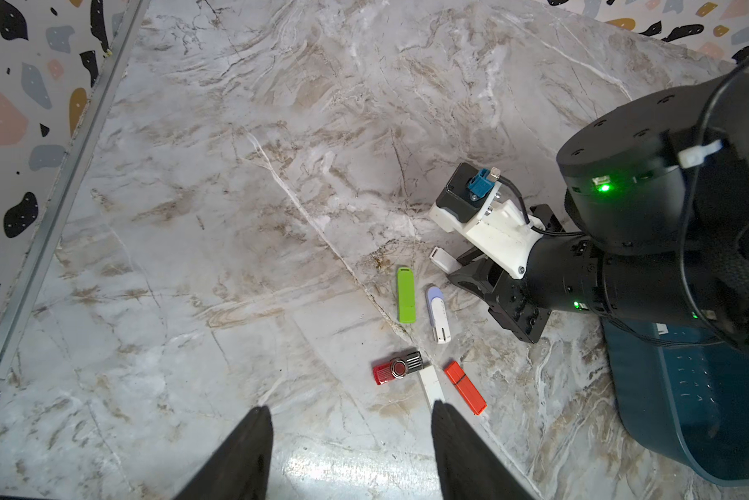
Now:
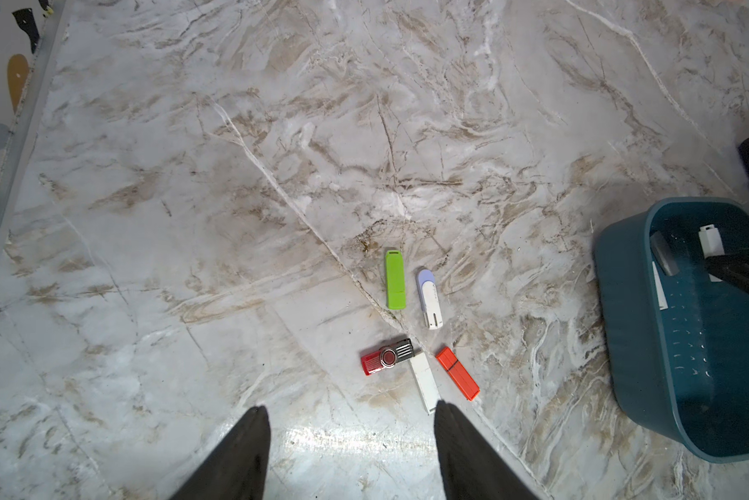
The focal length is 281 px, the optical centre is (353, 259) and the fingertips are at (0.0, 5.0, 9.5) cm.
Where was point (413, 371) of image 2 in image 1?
[422, 383]
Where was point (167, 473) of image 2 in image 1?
[185, 472]
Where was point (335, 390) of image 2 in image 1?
[348, 398]
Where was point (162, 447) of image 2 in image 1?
[182, 446]
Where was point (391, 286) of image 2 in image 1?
[402, 300]
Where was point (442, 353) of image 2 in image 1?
[450, 367]
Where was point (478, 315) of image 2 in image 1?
[484, 331]
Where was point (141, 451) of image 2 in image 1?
[162, 448]
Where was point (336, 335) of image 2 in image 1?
[350, 345]
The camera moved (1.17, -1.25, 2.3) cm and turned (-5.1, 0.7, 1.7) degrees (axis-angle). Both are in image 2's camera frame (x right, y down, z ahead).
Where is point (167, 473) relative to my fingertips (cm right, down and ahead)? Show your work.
In image 1: (185, 472)
Lens distortion: small
Without the rotation = (185, 472) rotated by (5.1, -0.7, -1.7) degrees = (196, 441)
Disparity in y = 441 - 473 = -32 px
Pixels from centre = 441 - 259 = 182 px
Depth = (focal length * move down - pixels from centre * move ahead) / disparity = (281 * (-1.25) - 182 * 2.3) / (-32) = (-351.25 - 418.6) / (-32) = -769.85 / (-32) = 24.1 cm
Right of the camera ~ -16.0 cm
Down from the camera ~ 17.2 cm
Offset = (right, down, depth) - fingertips = (-16.0, 17.2, 24.1) - (0.0, 5.0, 9.5) = (-16.0, 12.2, 14.6) cm
If I closed now, would that point be between the fingertips? no
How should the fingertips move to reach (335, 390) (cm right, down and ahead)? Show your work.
In image 1: (348, 398)
Lens distortion: small
Without the rotation = (348, 398) rotated by (5.1, -0.7, -1.7) degrees = (348, 368)
Disparity in y = 368 - 390 = -22 px
Pixels from centre = 368 - 259 = 109 px
Depth = (focal length * move down - pixels from centre * move ahead) / disparity = (281 * (-1.25) - 109 * 2.3) / (-22) = (-351.25 - 250.7) / (-22) = -601.95 / (-22) = 27.4 cm
Right of the camera ~ -1.7 cm
Down from the camera ~ 11.9 cm
Offset = (right, down, depth) - fingertips = (-1.7, 11.9, 27.4) - (0.0, 5.0, 9.5) = (-1.7, 6.9, 17.9) cm
If I closed now, would that point be between the fingertips? no
